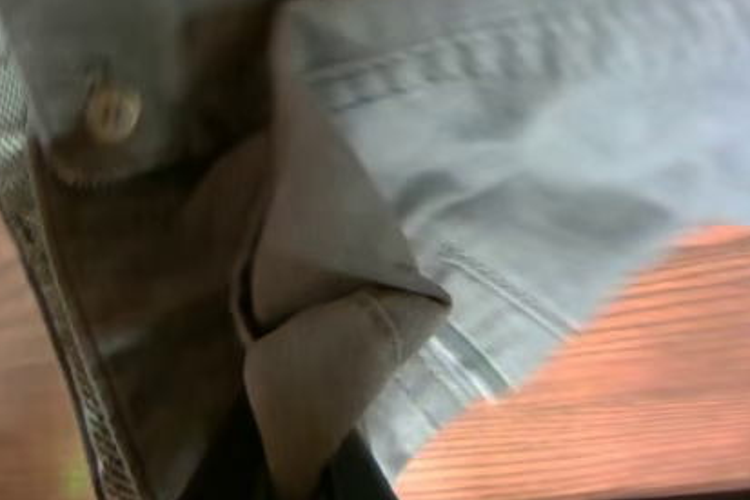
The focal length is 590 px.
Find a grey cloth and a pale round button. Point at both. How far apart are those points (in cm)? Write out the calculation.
Grey cloth: at (482, 77), depth ≈ 19.0 cm
Pale round button: at (115, 102), depth ≈ 17.7 cm
Offset across the image ≈ 11.5 cm
Depth offset = 19.0 - 17.7 = 1.3 cm
Straight-line distance = √(offset across the image² + depth offset²) = √(11.5² + 1.3²) = 11.6 cm
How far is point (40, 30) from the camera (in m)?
0.17
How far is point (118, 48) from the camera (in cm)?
17.2
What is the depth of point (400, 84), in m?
0.19
